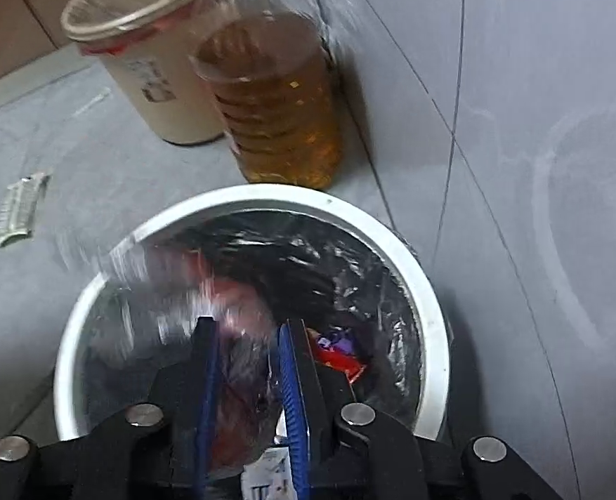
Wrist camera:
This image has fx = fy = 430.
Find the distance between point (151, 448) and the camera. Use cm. It's about 7.0 centimeters away.
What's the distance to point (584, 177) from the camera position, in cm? The camera is 12.3 centimeters from point (584, 177).
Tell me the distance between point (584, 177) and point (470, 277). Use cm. About 16.9 centimeters, straight-line.
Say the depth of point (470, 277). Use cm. It's 28.6 centimeters away.
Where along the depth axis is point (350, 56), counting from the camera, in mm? Roughly 524 millimeters.
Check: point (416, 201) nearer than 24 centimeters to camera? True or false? False
